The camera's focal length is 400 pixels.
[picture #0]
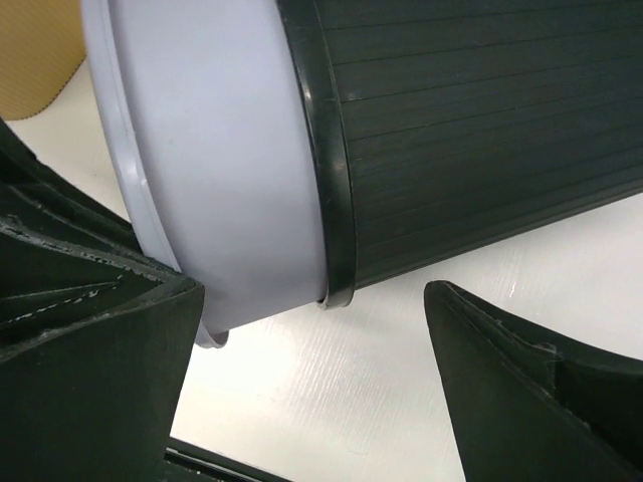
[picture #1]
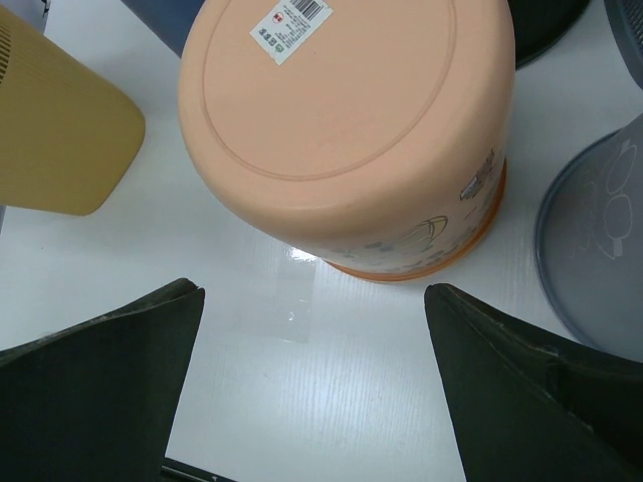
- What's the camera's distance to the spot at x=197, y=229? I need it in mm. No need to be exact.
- around 527 millimetres
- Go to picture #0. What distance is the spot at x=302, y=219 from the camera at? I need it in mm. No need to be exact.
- around 175 millimetres
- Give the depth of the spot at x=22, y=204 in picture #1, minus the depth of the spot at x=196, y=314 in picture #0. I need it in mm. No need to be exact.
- 358 millimetres
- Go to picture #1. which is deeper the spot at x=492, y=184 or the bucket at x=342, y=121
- the spot at x=492, y=184
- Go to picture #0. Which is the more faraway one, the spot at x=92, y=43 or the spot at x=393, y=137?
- the spot at x=393, y=137
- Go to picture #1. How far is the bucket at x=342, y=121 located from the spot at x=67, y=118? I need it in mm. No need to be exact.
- around 420 millimetres
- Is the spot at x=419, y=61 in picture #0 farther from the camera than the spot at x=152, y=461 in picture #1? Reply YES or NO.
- YES
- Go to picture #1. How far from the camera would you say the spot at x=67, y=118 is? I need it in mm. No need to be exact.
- around 470 millimetres
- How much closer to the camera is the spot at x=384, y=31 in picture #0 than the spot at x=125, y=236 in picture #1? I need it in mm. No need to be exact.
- 401 millimetres
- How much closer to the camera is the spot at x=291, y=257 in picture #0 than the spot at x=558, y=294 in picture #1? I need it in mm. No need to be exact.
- 175 millimetres
